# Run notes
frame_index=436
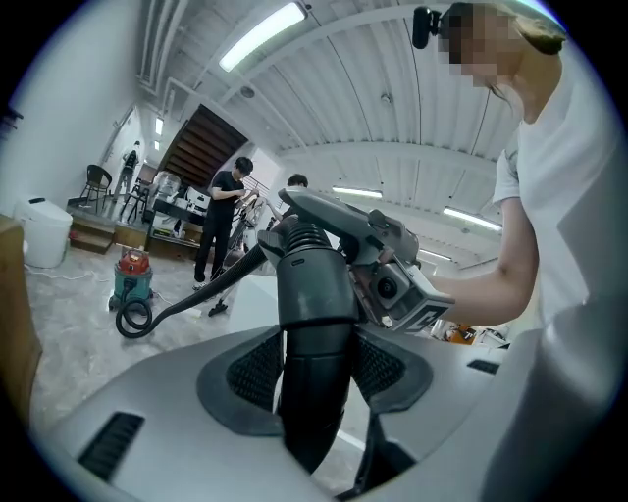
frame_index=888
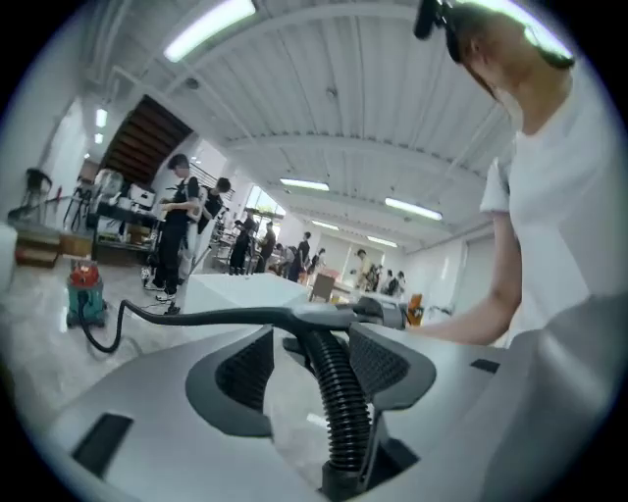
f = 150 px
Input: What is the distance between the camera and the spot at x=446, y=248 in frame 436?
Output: Looks like 3.77 metres.
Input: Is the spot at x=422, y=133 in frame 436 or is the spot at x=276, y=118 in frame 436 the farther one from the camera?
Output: The spot at x=276, y=118 in frame 436 is more distant.
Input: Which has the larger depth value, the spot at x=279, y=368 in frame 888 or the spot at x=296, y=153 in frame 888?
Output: The spot at x=296, y=153 in frame 888 is further away.
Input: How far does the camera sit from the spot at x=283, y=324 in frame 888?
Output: 0.16 metres, roughly.
